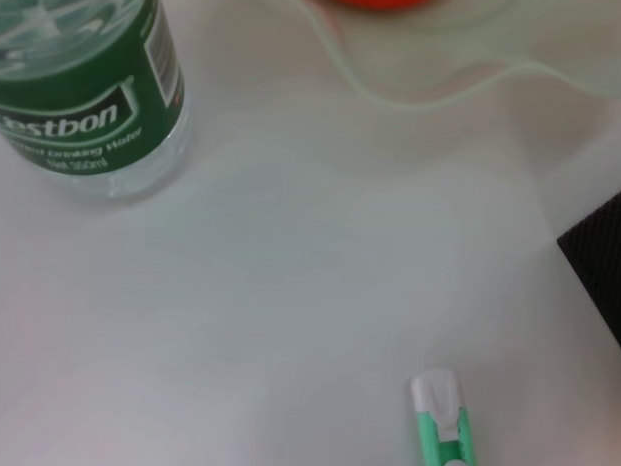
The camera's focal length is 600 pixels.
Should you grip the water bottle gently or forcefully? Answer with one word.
Gently
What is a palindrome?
A palindrome is a word or phrase that reads the same forwards and backwards, such as "level".
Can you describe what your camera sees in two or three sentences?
I'm looking at a pale, smooth surface with a clear bottle of drinking water with a green label at the top left. A slim green and white object pokes in at the bottom, and a black textured object is at the right edge. Along the top there is something pale and translucent with a wavy edge, with a bit of bright red above it.
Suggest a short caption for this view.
Water bottle on a pale surface
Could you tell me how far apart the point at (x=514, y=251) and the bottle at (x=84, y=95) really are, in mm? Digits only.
150
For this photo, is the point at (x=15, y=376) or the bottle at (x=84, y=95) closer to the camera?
bottle at (x=84, y=95)
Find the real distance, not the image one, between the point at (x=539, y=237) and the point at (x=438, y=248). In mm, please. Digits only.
37
